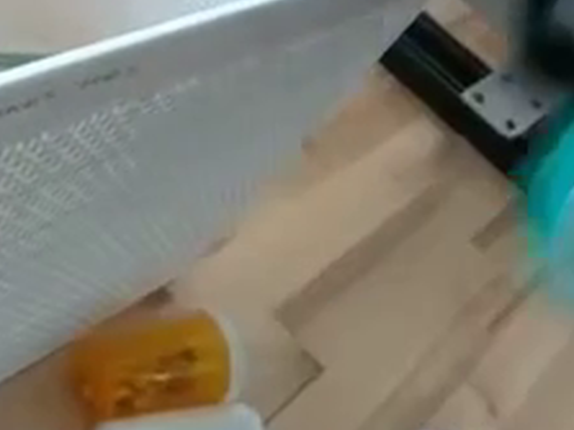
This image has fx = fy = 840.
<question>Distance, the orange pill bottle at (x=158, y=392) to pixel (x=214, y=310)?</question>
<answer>96 millimetres.</answer>
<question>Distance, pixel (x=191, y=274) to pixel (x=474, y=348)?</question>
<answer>209 millimetres.</answer>
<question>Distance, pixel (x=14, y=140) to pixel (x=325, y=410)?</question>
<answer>330 millimetres.</answer>
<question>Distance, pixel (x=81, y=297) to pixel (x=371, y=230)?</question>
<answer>305 millimetres.</answer>
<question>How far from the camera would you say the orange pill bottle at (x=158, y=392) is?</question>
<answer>384 millimetres.</answer>
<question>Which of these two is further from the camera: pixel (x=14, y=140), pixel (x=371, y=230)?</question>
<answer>Pixel (x=371, y=230).</answer>
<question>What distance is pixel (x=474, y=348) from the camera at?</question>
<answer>580 millimetres.</answer>
